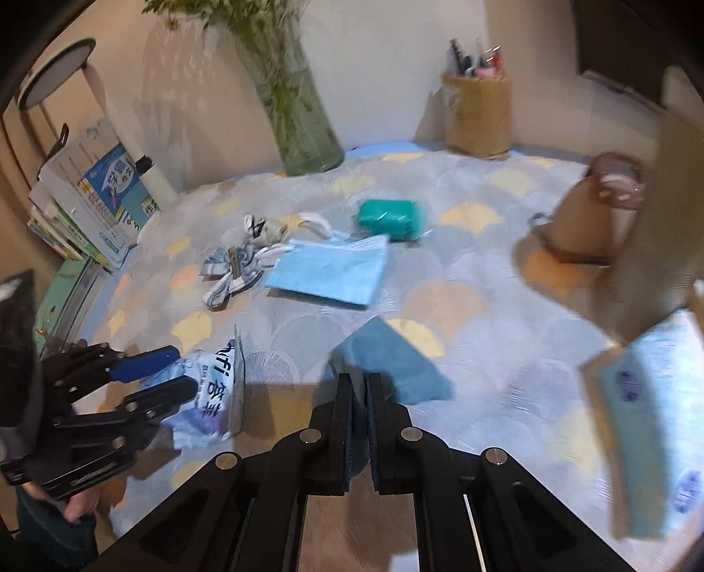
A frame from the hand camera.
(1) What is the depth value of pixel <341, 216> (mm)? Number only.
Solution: 261
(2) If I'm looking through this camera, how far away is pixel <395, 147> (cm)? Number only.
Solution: 35.0
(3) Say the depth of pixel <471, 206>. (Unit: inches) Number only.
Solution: 9.0
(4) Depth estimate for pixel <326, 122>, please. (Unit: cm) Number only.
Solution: 32.1
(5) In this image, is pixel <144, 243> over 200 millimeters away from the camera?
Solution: Yes
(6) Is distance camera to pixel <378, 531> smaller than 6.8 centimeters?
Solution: No
